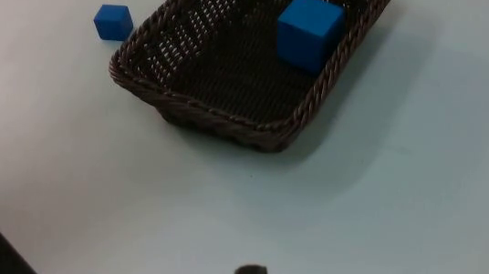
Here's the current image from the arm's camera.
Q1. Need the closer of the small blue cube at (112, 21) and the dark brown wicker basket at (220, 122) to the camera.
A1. dark brown wicker basket

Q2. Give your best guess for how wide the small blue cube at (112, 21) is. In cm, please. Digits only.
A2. 4.0

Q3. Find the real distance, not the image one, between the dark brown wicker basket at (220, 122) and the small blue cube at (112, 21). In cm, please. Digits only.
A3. 23.0

